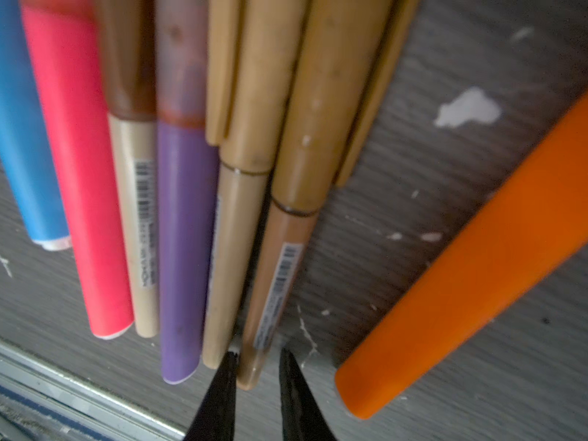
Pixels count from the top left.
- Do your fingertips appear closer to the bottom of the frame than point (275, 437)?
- No.
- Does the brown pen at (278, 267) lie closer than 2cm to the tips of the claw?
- No.
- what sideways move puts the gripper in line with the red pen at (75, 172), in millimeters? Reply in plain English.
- The lateral offset of the red pen at (75, 172) from the gripper fingertips is 45mm left.
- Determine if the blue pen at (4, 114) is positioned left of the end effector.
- Yes.
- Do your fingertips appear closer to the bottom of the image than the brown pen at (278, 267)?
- Yes.
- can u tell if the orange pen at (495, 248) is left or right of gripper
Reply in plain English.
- To reach the orange pen at (495, 248), the hand has to go right.
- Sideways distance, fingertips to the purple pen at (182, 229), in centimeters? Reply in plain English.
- The TCP must translate sideways to align with the purple pen at (182, 229), by 1.9cm left.
